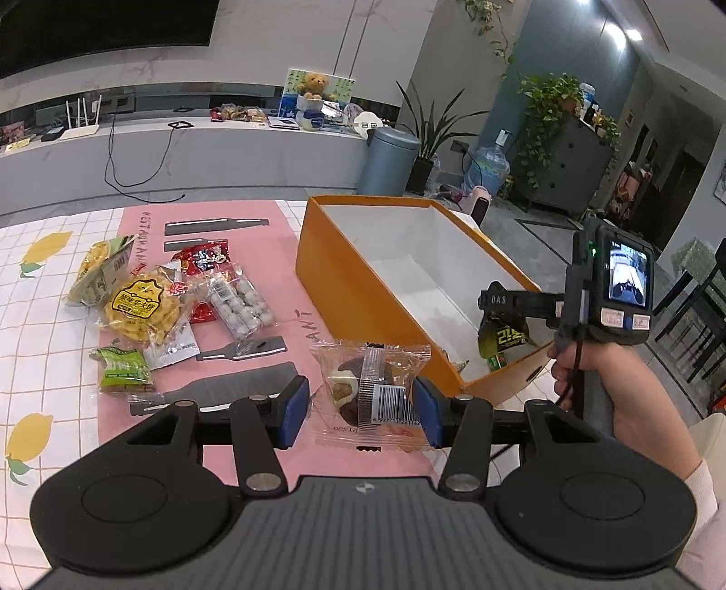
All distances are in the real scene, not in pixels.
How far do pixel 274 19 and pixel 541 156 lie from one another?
211.2cm

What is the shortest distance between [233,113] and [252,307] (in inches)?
58.17

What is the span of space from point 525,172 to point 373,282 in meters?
2.652

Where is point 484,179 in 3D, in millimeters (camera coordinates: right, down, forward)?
(866, -876, 2183)

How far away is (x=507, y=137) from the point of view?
222.9 centimetres

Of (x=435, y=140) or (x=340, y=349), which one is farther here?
(x=435, y=140)

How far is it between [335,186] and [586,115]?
250.5 centimetres

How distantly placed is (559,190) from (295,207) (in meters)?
2.746

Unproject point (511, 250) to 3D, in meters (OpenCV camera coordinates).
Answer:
(0.840, -0.293, 1.776)

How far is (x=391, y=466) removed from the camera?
286mm

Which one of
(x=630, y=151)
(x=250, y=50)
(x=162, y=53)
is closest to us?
(x=162, y=53)

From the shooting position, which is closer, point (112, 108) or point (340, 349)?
point (340, 349)

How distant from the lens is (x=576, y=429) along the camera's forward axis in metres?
0.073

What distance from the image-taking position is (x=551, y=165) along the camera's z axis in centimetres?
222.5

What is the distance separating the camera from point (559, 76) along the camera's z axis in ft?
6.337

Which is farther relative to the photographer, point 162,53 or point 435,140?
point 435,140

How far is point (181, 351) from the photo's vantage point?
0.302 meters

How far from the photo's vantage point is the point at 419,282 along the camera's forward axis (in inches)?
20.35

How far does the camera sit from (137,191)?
1.242 meters

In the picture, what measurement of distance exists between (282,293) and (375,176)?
134.3 cm

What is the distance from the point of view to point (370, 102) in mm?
1712

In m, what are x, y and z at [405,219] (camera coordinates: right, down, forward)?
(0.064, -0.125, 0.498)

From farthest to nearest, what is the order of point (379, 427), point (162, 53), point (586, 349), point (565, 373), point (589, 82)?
point (589, 82), point (162, 53), point (565, 373), point (586, 349), point (379, 427)
